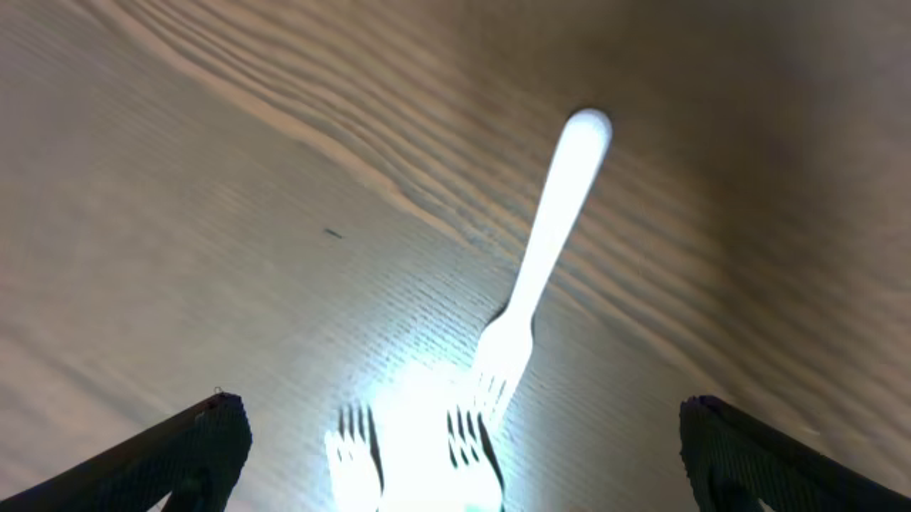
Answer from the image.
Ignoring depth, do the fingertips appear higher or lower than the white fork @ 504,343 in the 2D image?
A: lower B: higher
A
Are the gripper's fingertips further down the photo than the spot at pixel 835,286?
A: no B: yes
B
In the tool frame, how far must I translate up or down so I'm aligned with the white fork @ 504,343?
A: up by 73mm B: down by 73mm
B
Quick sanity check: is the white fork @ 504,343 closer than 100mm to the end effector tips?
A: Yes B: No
B
